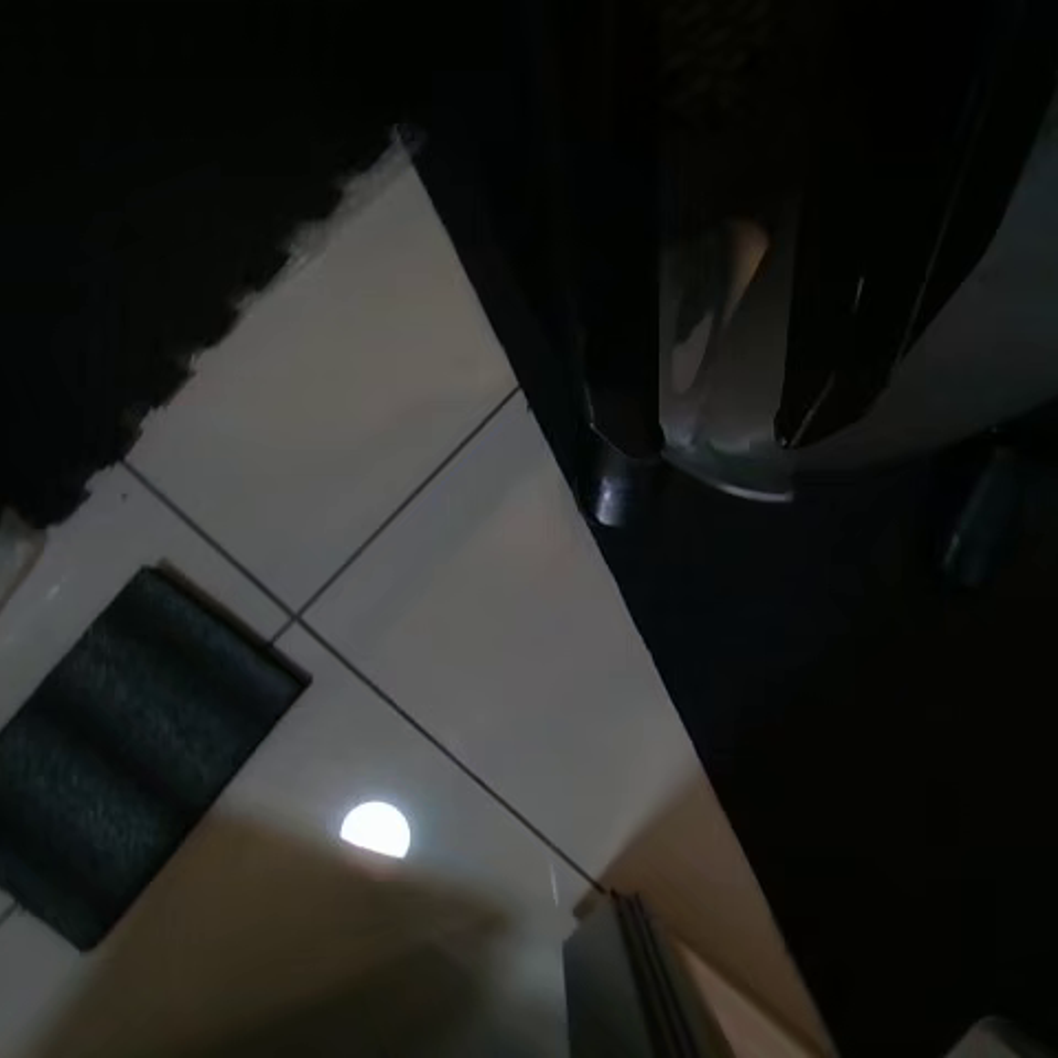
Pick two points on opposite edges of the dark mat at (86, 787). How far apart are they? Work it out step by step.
Actual size ≈ 22.9 cm
Edge pixels: (2, 889), (229, 614)
Size in pixels = √((229 - 2)² + (889 - 614)²) = 357 px
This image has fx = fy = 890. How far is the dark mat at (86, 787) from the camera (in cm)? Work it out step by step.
Distance from the camera = focal length × actual size / size in pixels = 890 × 22.9 / 357 = 57.1 cm
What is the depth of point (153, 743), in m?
0.59
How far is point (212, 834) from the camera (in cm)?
61.2
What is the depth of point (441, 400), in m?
0.62
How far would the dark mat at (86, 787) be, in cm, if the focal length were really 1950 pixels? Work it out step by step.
Distance from the camera = focal length × actual size / size in pixels = 1950 × 22.9 / 357 = 125.1 cm
